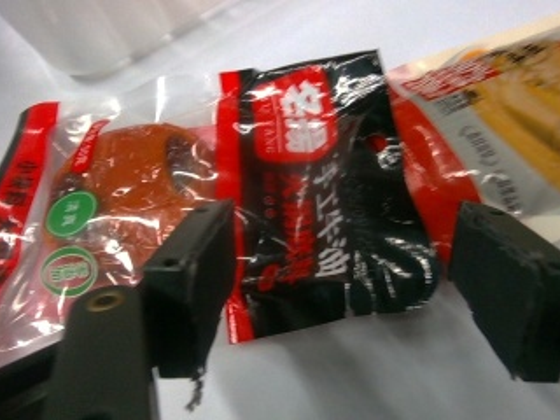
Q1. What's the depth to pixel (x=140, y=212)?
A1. 126 mm.

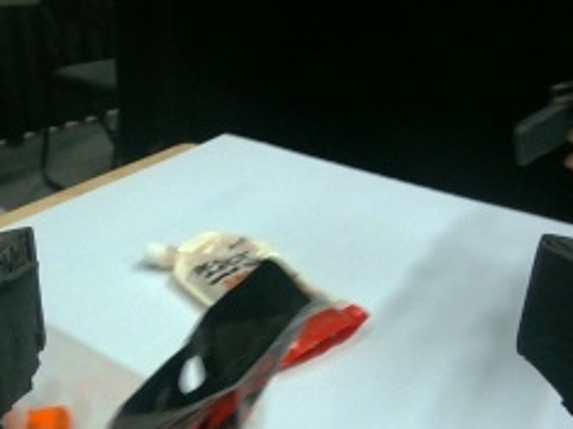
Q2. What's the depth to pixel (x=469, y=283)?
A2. 463 mm.

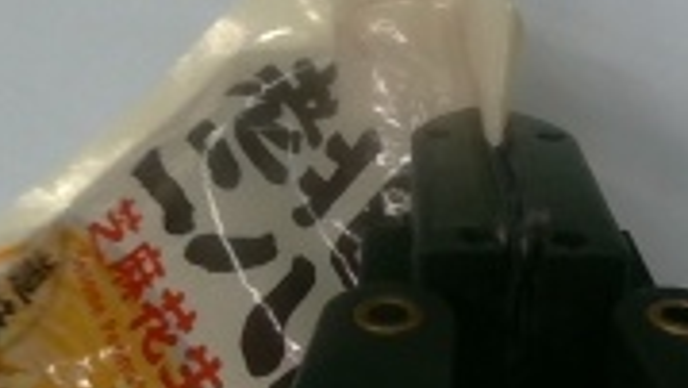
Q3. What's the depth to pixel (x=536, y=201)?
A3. 85 mm.

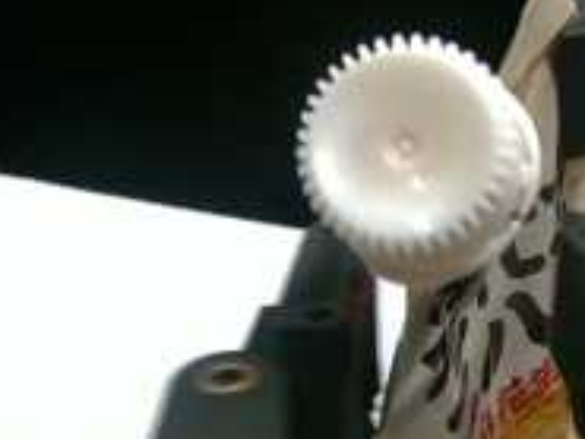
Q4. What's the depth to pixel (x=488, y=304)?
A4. 110 mm.

